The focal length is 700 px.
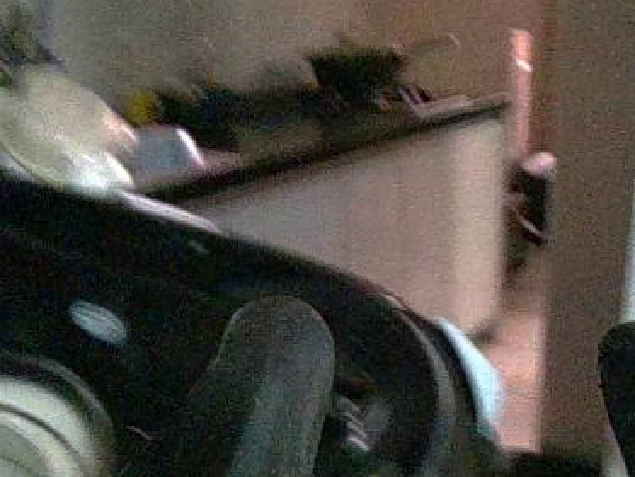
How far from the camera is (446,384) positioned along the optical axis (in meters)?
0.288

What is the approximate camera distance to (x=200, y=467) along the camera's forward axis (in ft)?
0.215

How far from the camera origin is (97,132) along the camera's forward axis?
941 mm

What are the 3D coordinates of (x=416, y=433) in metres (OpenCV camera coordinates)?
(0.040, 0.079, 0.273)

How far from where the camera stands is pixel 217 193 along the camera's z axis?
3.074 ft

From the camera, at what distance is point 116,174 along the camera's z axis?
36.40 inches

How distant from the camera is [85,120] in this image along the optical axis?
0.948 metres

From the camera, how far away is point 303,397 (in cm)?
8.2

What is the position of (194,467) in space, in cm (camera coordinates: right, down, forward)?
(-1.1, 2.1, 6.6)

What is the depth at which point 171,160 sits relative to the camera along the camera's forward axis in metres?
0.977

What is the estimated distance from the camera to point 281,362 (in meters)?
0.083

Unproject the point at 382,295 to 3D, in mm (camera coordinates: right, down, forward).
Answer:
(31, 27, 329)
